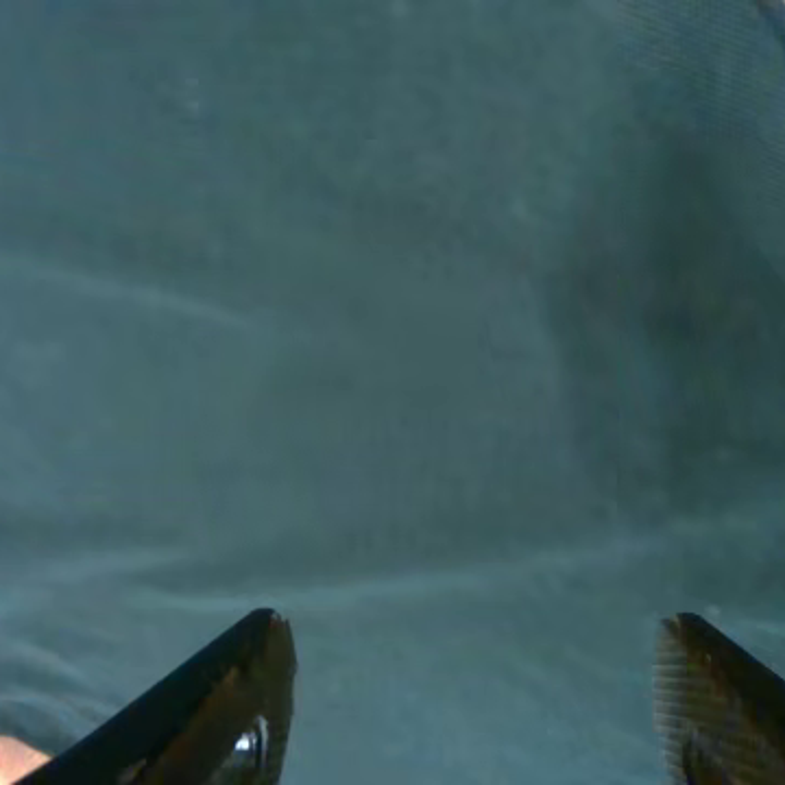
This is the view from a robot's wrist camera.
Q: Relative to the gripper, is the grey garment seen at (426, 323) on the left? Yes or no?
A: Yes.
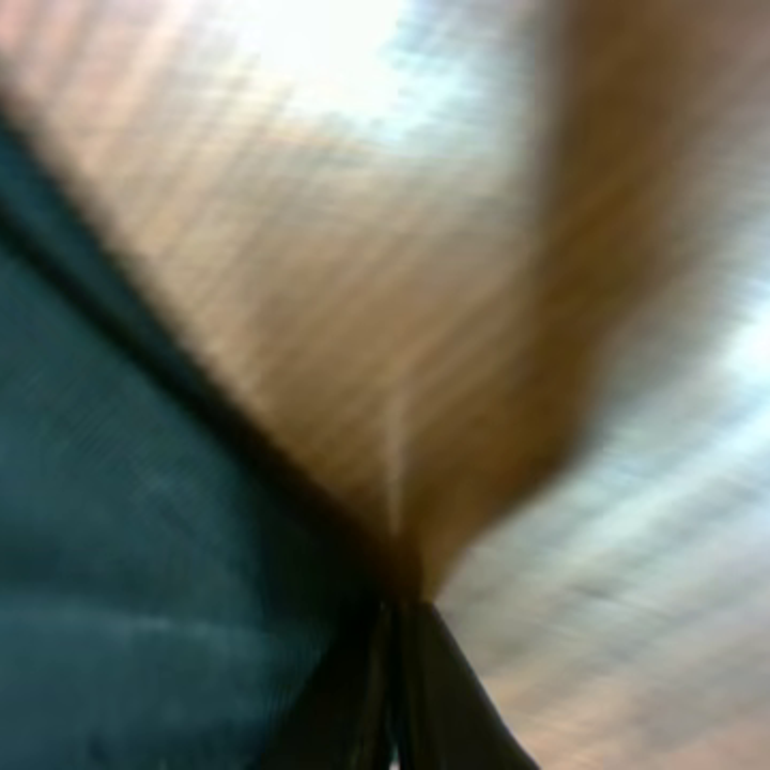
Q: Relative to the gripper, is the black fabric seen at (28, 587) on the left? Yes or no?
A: Yes.
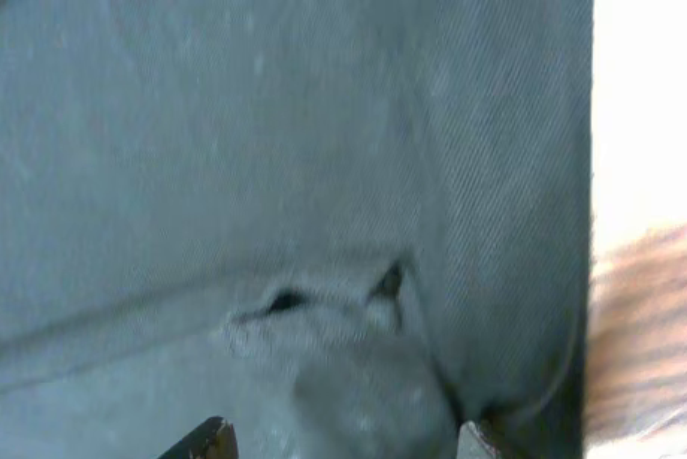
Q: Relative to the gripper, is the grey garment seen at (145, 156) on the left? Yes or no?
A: Yes.
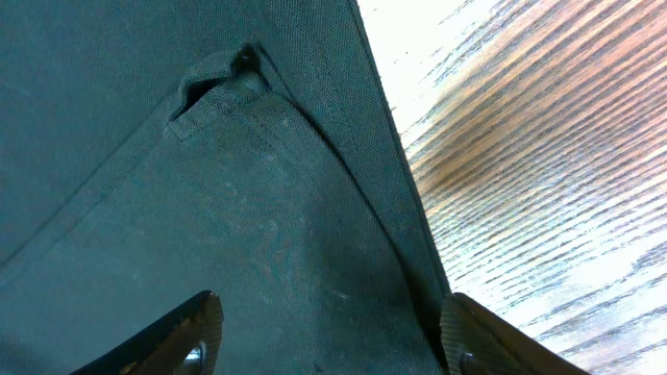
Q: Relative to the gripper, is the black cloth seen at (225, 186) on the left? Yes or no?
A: Yes.
